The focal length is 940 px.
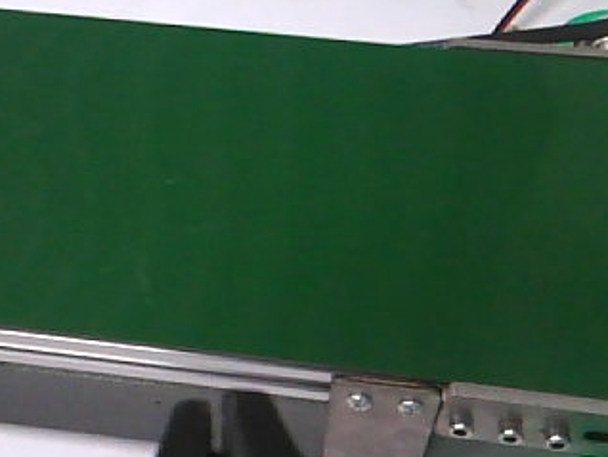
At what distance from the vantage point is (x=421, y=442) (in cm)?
31.0

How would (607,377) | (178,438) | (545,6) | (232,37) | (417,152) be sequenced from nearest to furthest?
1. (178,438)
2. (607,377)
3. (417,152)
4. (232,37)
5. (545,6)

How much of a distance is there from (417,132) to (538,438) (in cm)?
11.7

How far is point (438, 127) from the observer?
351 mm

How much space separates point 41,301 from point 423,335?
121mm

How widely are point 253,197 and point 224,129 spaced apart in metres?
0.034

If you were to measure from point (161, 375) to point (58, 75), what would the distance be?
0.431ft

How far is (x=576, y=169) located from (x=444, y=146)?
46 mm

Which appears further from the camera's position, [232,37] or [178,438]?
[232,37]

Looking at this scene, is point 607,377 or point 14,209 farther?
point 14,209

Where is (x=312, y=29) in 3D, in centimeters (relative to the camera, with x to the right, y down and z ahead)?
(0.4, -10.1, 48.1)

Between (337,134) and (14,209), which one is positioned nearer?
(14,209)

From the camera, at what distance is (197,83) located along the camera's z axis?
1.175ft

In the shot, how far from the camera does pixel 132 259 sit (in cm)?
30.8

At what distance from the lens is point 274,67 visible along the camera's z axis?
1.198ft

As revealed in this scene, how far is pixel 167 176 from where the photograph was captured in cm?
33.0

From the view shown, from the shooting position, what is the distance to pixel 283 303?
0.991ft

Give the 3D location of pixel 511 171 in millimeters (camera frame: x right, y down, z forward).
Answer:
(73, -20, 341)

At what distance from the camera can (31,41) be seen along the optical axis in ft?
1.201

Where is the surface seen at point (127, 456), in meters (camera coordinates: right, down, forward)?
(-0.064, 0.083, 0.340)

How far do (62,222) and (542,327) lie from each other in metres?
0.160

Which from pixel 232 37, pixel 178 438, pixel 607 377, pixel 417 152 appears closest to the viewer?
pixel 178 438

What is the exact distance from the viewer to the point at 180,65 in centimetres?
36.3
